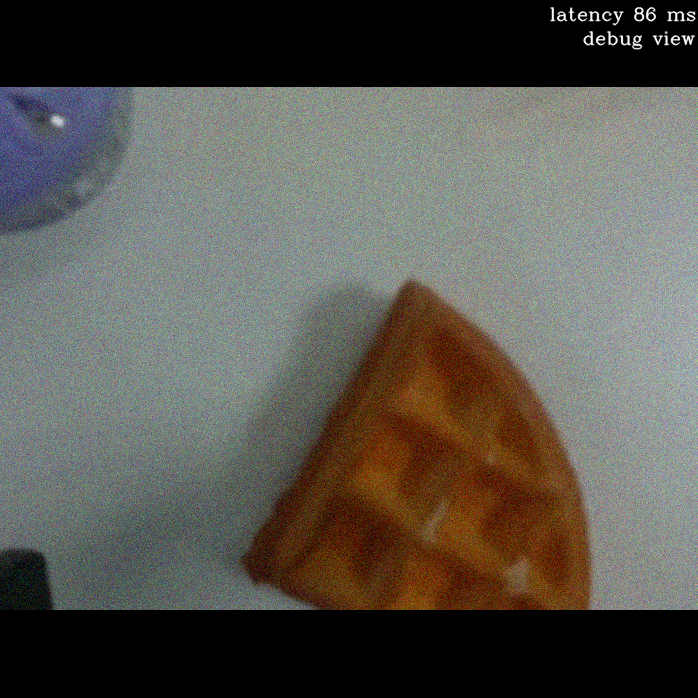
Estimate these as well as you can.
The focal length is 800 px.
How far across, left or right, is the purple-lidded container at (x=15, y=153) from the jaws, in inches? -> 2.5 inches to the left
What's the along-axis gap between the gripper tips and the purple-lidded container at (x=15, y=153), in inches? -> 1.9 inches
